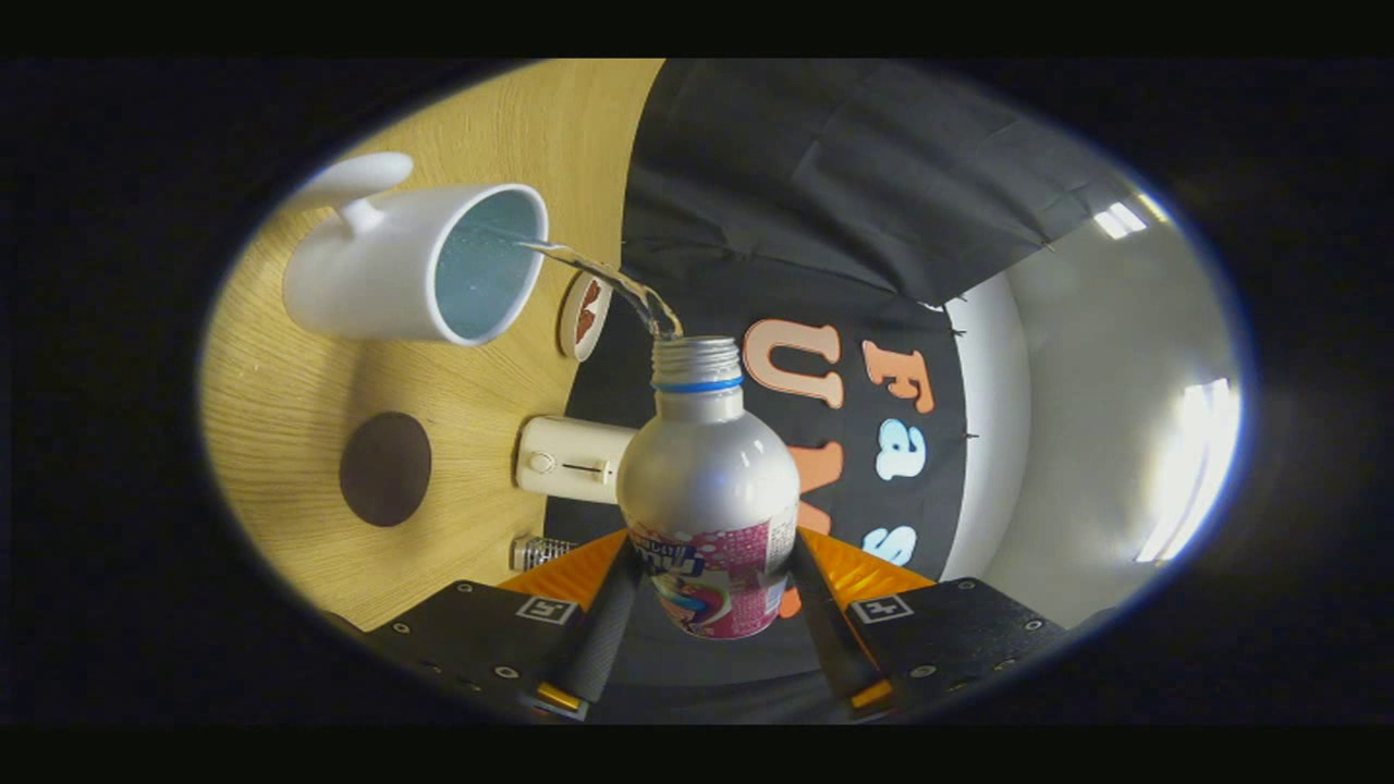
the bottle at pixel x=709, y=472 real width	6.1 centimeters
